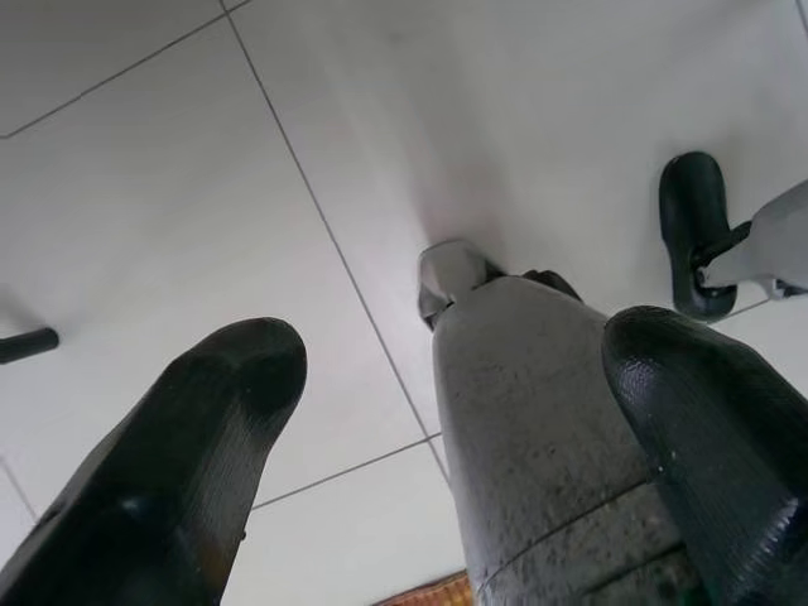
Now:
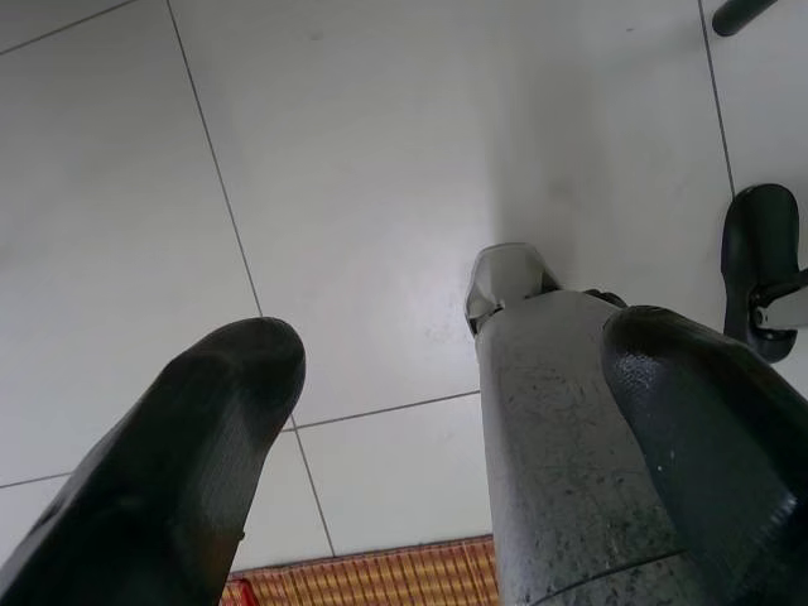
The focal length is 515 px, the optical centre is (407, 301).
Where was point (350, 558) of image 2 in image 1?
hidden
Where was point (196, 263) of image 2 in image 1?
[317, 285]
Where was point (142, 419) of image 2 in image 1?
on the gripper
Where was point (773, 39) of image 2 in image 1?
out of view
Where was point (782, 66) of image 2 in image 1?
out of view
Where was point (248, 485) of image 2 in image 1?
on the gripper
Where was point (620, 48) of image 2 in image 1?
out of view
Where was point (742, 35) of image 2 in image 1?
out of view
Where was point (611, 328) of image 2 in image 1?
on the gripper
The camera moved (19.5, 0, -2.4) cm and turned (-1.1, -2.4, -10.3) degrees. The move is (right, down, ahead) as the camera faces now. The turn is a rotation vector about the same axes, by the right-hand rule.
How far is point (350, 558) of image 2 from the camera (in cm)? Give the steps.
Match in image 1: hidden, so can't triangulate
Depth: about 74.6 cm
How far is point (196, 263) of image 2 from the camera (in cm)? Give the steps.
Match in image 1: (317, 285)
Lens distortion: small
Corrected for the turn = (317, 285) rotated by (1.1, 2.4, 10.3) degrees = (344, 261)
Shift in x = 344 - 196 = 148 px
Pixels from centre = 344 - 407 = -63 px
Depth = (focal length * move right - pixels from centre * move ahead) / shift = (515 * 19.5 - (-63) * (-2.4)) / 148 = (10042.5 - 151.2) / 148 = 9891.3 / 148 = 66.8 cm
